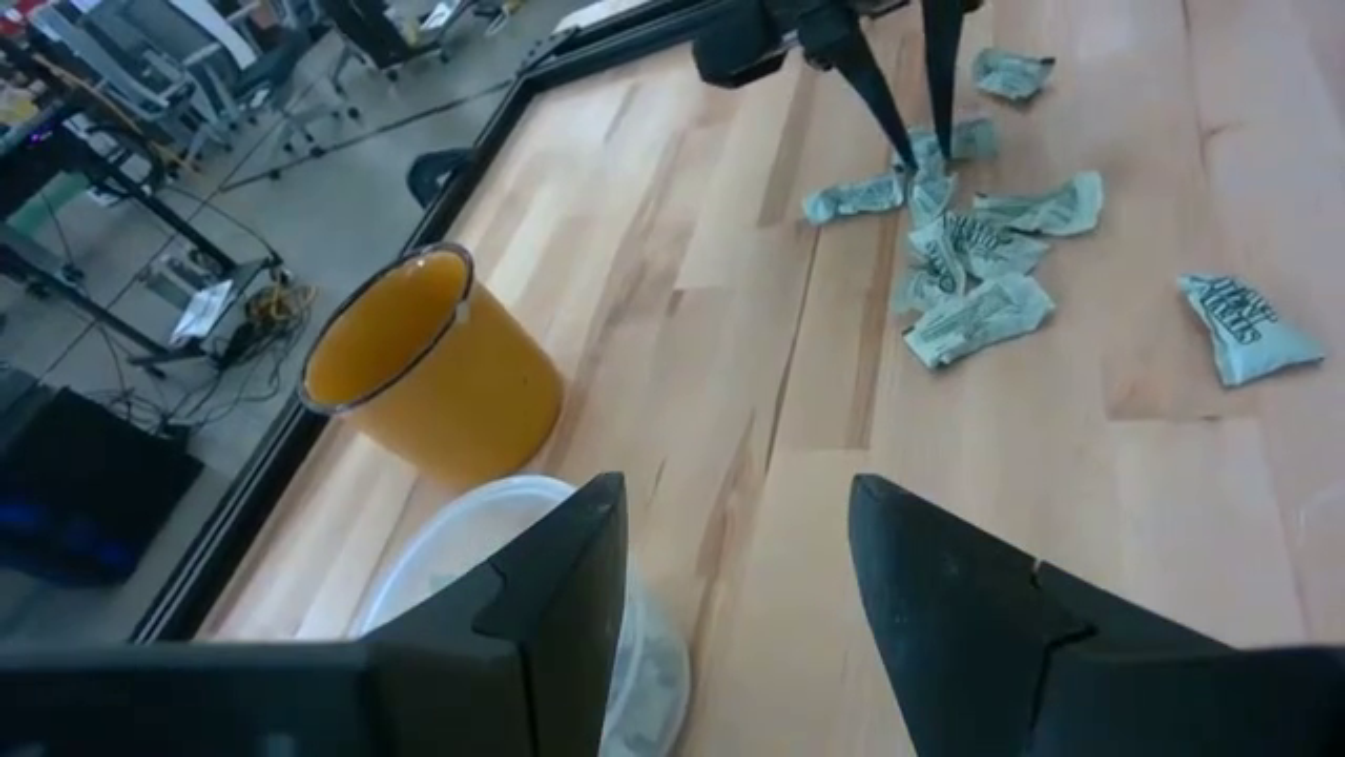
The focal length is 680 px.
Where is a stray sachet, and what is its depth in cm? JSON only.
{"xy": [1001, 312], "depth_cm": 29.0}
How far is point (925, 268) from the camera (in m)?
0.323
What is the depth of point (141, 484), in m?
2.250
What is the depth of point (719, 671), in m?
0.259
